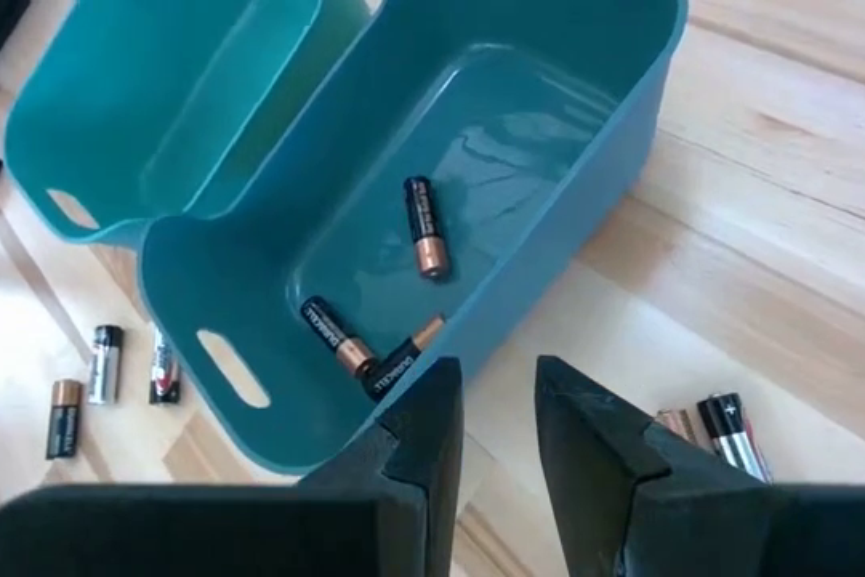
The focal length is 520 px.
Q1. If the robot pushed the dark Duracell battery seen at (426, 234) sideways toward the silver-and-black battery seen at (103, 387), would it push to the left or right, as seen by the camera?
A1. left

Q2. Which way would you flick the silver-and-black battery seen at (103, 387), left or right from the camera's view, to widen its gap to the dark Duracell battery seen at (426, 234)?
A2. left

